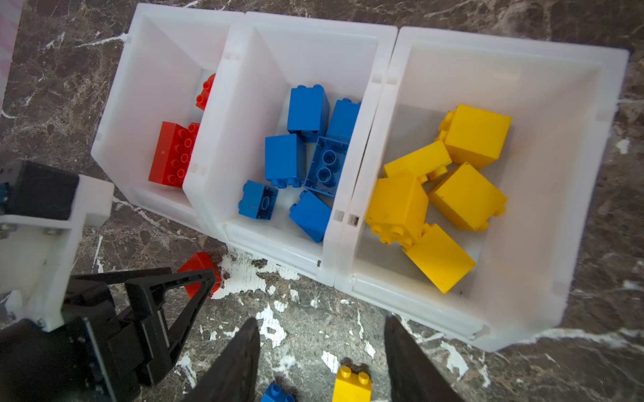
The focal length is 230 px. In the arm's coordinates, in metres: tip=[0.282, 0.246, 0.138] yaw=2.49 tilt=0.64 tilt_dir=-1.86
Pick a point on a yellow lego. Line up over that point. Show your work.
Yellow lego: pixel (466, 197)
Where the gripper would land: (345, 285)
Gap right in the picture ≈ 0.090 m
Gap up in the picture ≈ 0.061 m
Picture right, in the arm's axes = (cos(yaw), sin(yaw)) = (cos(2.49), sin(2.49)) = (-0.795, 0.606)
Picture up, in the arm's axes = (-sin(yaw), cos(yaw)) = (-0.606, -0.795)
Move = gap right × picture right + gap up × picture up = 0.090 × (-0.795, 0.606) + 0.061 × (-0.606, -0.795) = (-0.109, 0.006) m
New position = tip + move = (0.282, 0.246) + (-0.109, 0.006) = (0.173, 0.252) m
Distance to move = √((-0.109)² + 0.006²) = 0.109 m
Lined up already (within 0.02 m)? 0.109 ≥ 0.02, so no
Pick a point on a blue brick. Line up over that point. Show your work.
Blue brick: pixel (285, 162)
Where the gripper would land: (345, 285)
Gap right in the picture ≈ -0.055 m
Gap up in the picture ≈ 0.097 m
Picture right, in the arm's axes = (cos(yaw), sin(yaw)) = (cos(2.49), sin(2.49)) = (-0.795, 0.606)
Picture up, in the arm's axes = (-sin(yaw), cos(yaw)) = (-0.606, -0.795)
Move = gap right × picture right + gap up × picture up = -0.055 × (-0.795, 0.606) + 0.097 × (-0.606, -0.795) = (-0.015, -0.110) m
New position = tip + move = (0.282, 0.246) + (-0.015, -0.110) = (0.267, 0.136) m
Distance to move = √((-0.015)² + (-0.110)²) = 0.111 m
Lined up already (within 0.02 m)? 0.111 ≥ 0.02, so no
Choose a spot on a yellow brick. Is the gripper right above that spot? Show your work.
Yellow brick: pixel (443, 261)
Where the gripper would land: (345, 285)
Gap right in the picture ≈ 0.073 m
Gap up in the picture ≈ 0.017 m
Picture right, in the arm's axes = (cos(yaw), sin(yaw)) = (cos(2.49), sin(2.49)) = (-0.795, 0.606)
Picture up, in the arm's axes = (-sin(yaw), cos(yaw)) = (-0.606, -0.795)
Move = gap right × picture right + gap up × picture up = 0.073 × (-0.795, 0.606) + 0.017 × (-0.606, -0.795) = (-0.068, 0.031) m
New position = tip + move = (0.282, 0.246) + (-0.068, 0.031) = (0.214, 0.277) m
Distance to move = √((-0.068)² + 0.031²) = 0.075 m
Lined up (within 0.02 m)? 0.075 ≥ 0.02, so no
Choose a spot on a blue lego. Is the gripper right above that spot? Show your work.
Blue lego: pixel (309, 212)
Where the gripper would land: (345, 285)
Gap right in the picture ≈ -0.037 m
Gap up in the picture ≈ 0.055 m
Picture right, in the arm's axes = (cos(yaw), sin(yaw)) = (cos(2.49), sin(2.49)) = (-0.795, 0.606)
Picture up, in the arm's axes = (-sin(yaw), cos(yaw)) = (-0.606, -0.795)
Move = gap right × picture right + gap up × picture up = -0.037 × (-0.795, 0.606) + 0.055 × (-0.606, -0.795) = (-0.004, -0.066) m
New position = tip + move = (0.282, 0.246) + (-0.004, -0.066) = (0.278, 0.180) m
Distance to move = √((-0.004)² + (-0.066)²) = 0.066 m
Lined up (within 0.02 m)? 0.066 ≥ 0.02, so no
